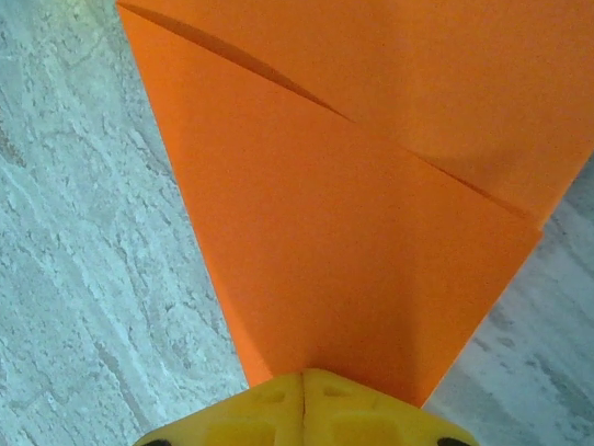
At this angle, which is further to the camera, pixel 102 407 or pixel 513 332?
pixel 102 407

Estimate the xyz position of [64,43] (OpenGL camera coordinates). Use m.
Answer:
(-0.061, 0.047, -0.113)

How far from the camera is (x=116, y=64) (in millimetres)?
106

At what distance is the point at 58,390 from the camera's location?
13.9cm

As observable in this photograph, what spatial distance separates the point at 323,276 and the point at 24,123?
0.103 m

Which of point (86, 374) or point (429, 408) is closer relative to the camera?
point (429, 408)

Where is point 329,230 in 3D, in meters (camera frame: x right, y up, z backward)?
(0.006, -0.002, -0.083)

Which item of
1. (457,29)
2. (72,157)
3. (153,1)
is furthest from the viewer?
(72,157)

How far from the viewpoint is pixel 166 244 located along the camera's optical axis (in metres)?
0.107

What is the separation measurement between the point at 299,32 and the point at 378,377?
0.068 metres

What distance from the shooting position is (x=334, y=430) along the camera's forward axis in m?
0.069

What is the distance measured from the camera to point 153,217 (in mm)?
108

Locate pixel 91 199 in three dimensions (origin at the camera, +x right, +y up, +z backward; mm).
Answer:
(-56, 6, -117)

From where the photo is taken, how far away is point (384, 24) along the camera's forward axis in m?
0.073

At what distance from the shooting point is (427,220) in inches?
2.93

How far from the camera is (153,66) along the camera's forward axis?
0.306 feet

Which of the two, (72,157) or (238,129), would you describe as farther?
(72,157)

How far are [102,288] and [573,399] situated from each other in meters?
0.114

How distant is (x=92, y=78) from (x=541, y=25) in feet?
0.332

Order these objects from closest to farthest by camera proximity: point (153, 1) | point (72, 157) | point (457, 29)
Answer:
point (457, 29) → point (153, 1) → point (72, 157)

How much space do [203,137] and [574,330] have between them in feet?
0.255

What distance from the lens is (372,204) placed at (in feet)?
0.257
